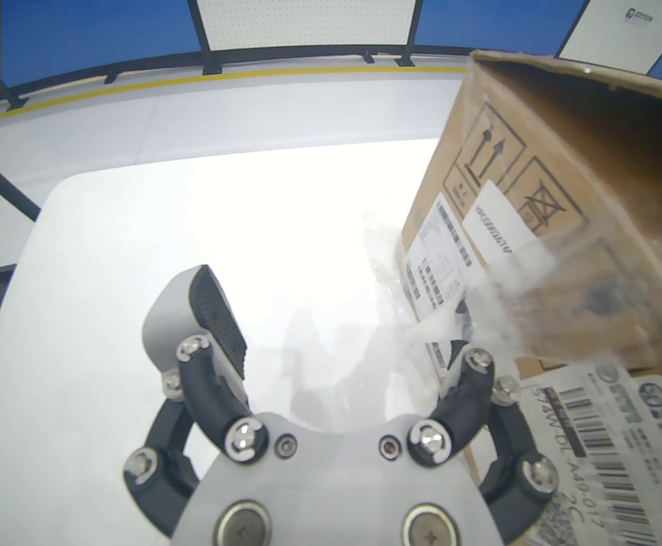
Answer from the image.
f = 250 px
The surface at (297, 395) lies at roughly 7.3 in from the camera.
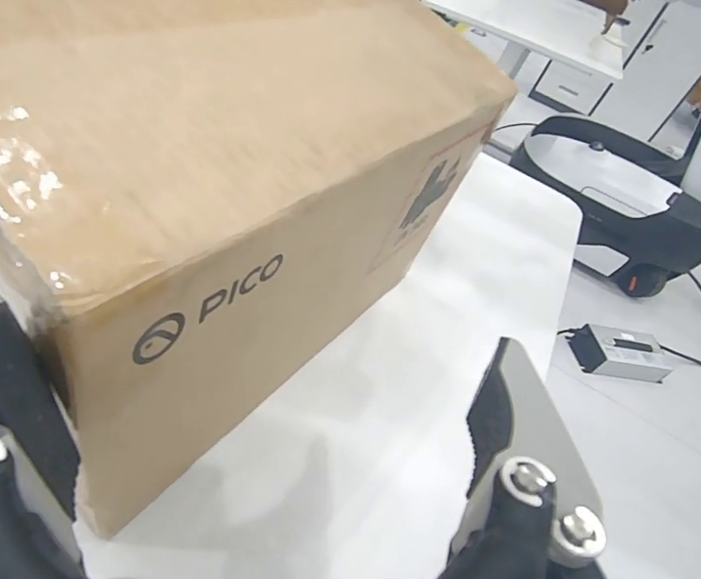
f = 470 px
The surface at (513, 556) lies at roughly 3.0 in from the camera.
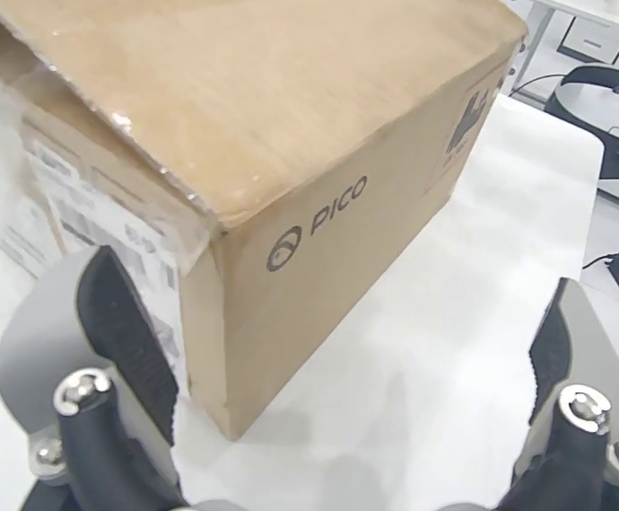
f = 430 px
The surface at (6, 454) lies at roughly 8.7 in from the camera.
